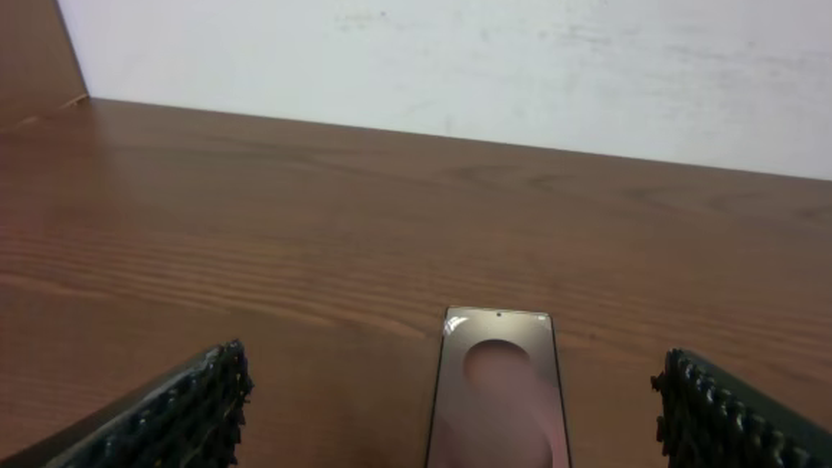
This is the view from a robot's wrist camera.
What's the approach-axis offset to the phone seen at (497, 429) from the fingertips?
11.3 cm
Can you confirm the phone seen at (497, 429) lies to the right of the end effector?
yes
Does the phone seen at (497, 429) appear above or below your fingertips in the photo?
below
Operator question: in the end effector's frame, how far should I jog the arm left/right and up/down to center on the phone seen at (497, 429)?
1.9 cm to the right, 15.9 cm down
